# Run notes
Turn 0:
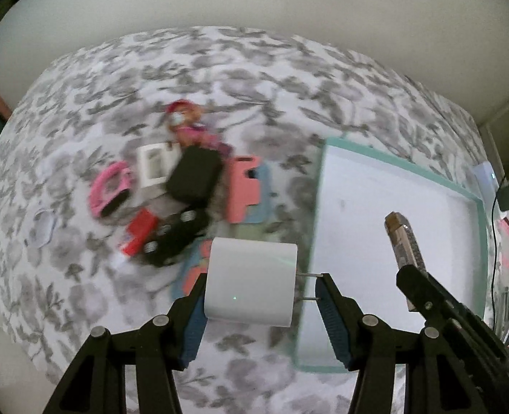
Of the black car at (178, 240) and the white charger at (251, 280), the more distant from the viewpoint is the black car.
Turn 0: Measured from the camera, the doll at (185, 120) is 22.5cm away.
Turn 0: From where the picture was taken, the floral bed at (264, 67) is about 29.4cm away.
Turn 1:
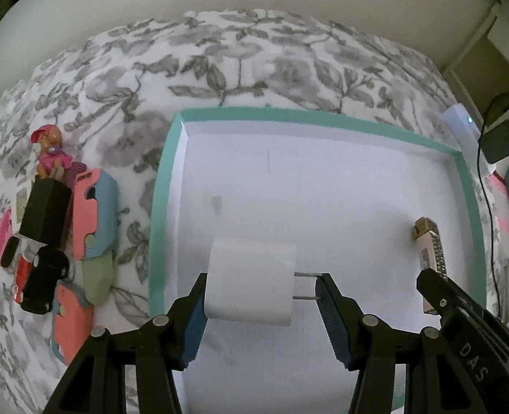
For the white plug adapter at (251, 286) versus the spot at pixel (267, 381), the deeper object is the spot at pixel (267, 381).
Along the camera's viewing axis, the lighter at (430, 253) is 12.7cm out.
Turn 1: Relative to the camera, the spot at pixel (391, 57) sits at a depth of 24.9cm.
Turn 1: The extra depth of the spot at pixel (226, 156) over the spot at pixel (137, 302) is 3.3cm.
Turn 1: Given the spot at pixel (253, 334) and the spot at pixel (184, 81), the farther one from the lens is the spot at pixel (184, 81).
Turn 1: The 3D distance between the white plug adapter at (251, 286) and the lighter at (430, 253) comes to 14.0cm.
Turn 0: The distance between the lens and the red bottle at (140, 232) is 19.3cm.
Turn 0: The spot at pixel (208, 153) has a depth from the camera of 20.0cm.
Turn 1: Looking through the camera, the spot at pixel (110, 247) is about 13.4cm away.
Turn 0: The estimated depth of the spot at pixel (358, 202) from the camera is 22.6cm.
